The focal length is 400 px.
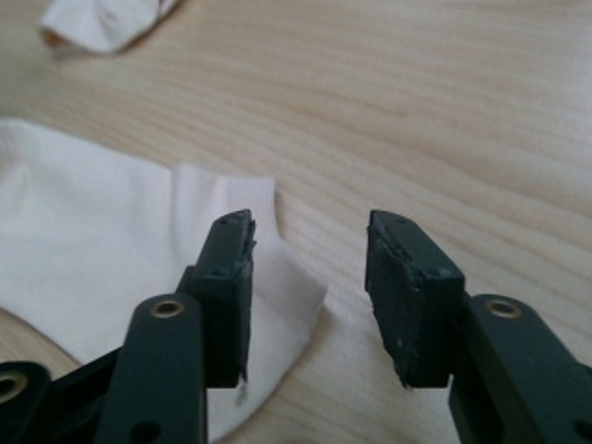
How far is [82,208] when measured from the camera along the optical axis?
166mm

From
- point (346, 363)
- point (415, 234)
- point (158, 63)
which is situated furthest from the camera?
point (158, 63)

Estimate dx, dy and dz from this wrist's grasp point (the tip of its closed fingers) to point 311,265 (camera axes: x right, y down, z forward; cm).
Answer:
(0.2, 0.7, 2.7)

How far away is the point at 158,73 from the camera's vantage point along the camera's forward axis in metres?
0.216

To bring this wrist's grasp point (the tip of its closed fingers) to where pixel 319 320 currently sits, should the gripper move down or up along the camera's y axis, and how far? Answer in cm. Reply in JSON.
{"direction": "down", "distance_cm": 2.3}

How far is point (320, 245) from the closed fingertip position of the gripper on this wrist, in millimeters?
32

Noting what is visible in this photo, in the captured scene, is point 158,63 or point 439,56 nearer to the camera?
point 439,56

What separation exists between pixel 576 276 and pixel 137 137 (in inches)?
7.24

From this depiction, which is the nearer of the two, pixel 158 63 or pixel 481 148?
pixel 481 148

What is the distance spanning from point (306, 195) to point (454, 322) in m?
0.090

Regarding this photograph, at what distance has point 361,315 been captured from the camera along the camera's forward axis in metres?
0.128

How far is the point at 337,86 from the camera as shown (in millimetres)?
185

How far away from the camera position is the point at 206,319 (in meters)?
0.072

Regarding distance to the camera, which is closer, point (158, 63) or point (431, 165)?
point (431, 165)

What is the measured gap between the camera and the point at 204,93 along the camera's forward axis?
0.199 meters

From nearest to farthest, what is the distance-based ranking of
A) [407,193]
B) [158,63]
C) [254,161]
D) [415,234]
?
1. [415,234]
2. [407,193]
3. [254,161]
4. [158,63]

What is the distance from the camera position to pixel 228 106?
0.627ft

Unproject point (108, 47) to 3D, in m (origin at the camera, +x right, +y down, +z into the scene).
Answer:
(-0.113, -0.105, 0.236)

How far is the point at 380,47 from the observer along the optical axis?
0.635 ft

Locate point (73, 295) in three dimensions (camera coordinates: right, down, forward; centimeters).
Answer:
(-8.3, 2.7, 14.5)

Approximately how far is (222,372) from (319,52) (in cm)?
17.1

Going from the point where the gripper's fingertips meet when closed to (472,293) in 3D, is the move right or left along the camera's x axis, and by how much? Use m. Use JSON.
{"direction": "right", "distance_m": 0.051}

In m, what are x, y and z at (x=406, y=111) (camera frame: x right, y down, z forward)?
(0.046, -0.046, 0.169)

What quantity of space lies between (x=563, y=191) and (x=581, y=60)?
6.7 cm

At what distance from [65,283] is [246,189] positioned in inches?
3.06

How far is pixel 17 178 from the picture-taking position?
0.610ft

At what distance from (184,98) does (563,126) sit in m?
0.165
